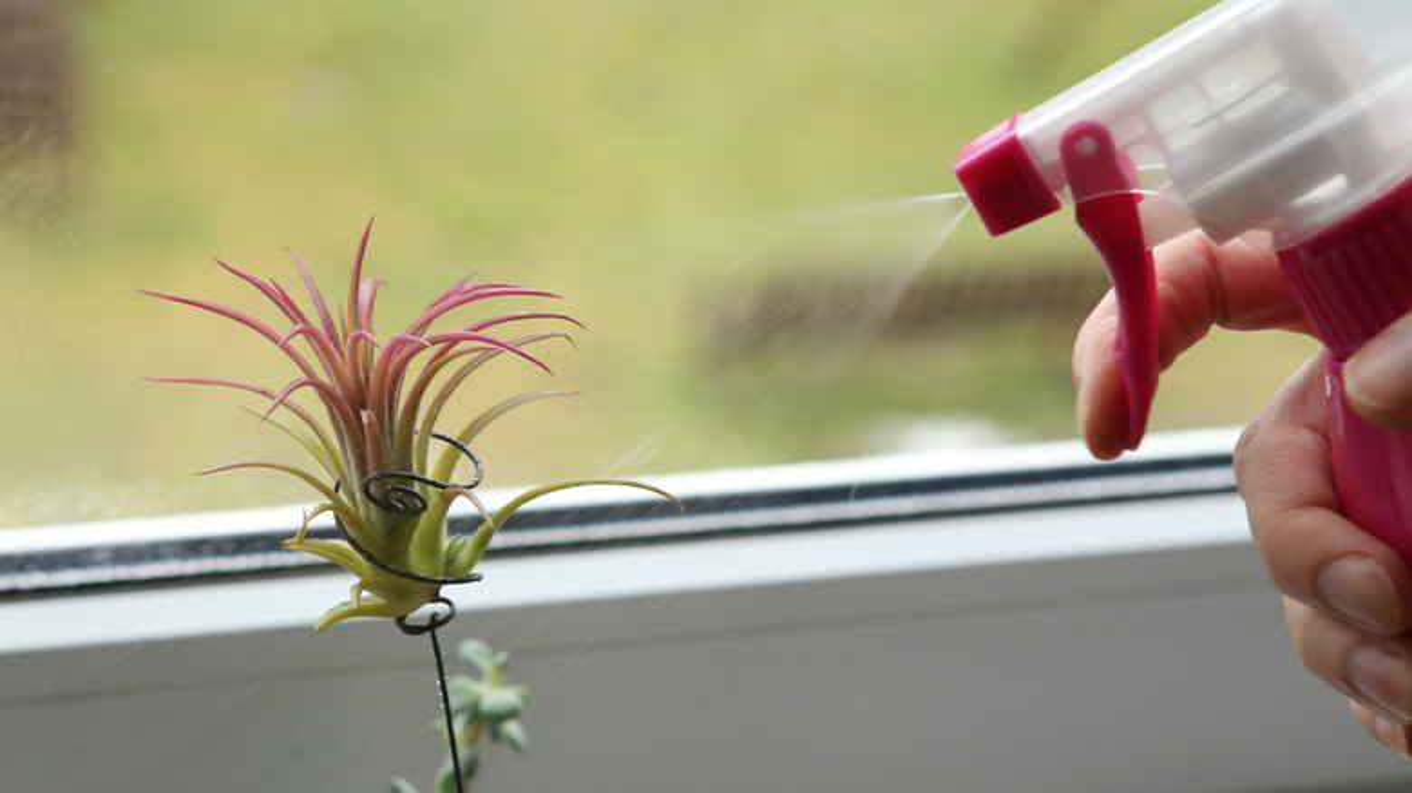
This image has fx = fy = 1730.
1. Before I go further, how long is the pink trigger in cm?
6
2. How far does the camera sit from the pink trigger in cm?
30
3. distance from camera to the pink plant leaf at pixel (317, 299) in cm?
32
4. depth of the plant rosette
Give it in cm.
31
